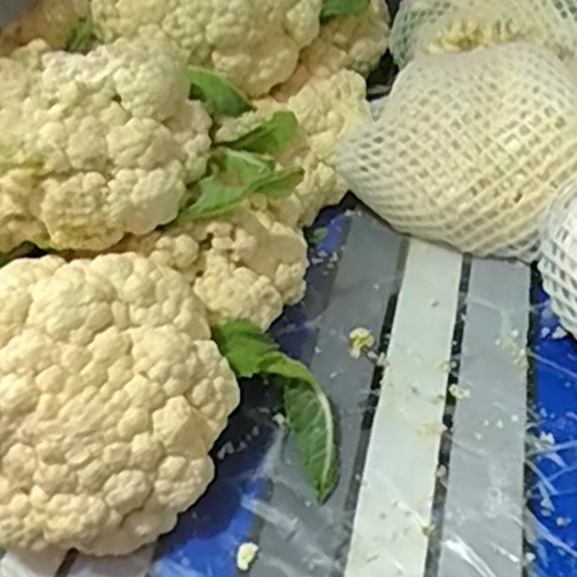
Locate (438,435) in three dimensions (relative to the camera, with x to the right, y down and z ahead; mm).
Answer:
(105, 103, 561)

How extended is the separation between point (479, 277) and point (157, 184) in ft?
0.958

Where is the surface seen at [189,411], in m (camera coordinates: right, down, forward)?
(-0.059, 0.073, 0.478)

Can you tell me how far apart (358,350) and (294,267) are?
8.2 centimetres

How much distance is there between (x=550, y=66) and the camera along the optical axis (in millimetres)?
647

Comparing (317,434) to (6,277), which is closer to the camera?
(6,277)

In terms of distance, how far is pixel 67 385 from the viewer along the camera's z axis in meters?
0.454

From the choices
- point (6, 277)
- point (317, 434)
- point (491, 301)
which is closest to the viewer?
point (6, 277)

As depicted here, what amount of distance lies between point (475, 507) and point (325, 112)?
35.9cm

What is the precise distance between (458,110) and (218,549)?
38.3cm

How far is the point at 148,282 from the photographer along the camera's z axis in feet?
1.626

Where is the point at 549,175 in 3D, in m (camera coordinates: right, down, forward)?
(0.206, -0.090, 0.626)

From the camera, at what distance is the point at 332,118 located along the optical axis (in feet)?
2.308

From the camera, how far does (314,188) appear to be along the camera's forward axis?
70.4 cm

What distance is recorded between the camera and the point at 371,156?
0.674 m

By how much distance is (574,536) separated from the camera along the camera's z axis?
0.502 metres

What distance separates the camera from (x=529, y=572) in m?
0.485

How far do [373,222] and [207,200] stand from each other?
0.774 ft

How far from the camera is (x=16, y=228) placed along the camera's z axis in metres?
0.523

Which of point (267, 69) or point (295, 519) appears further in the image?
point (267, 69)

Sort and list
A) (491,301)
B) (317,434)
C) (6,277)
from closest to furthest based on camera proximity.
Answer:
(6,277) → (317,434) → (491,301)

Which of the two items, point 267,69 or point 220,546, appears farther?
point 267,69

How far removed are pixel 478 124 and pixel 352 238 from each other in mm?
154
